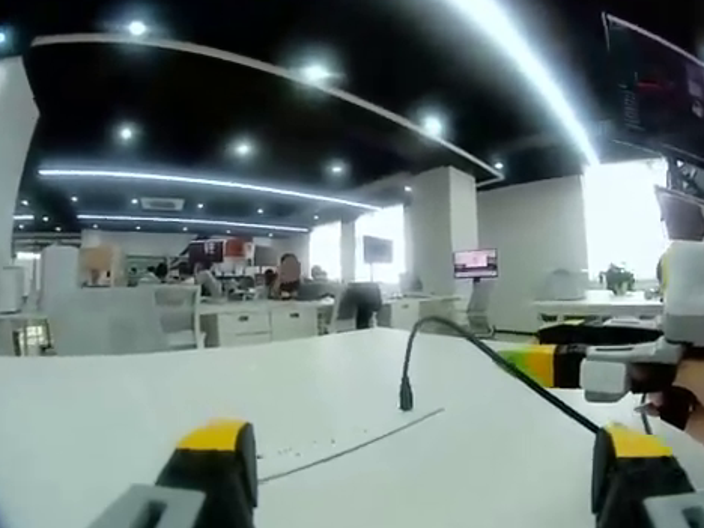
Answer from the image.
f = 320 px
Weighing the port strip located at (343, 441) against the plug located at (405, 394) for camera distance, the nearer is the port strip.
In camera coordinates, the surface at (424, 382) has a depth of 48cm.
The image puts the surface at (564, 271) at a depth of 198cm.
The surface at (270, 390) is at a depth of 46cm.
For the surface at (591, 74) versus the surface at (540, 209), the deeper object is the surface at (540, 209).
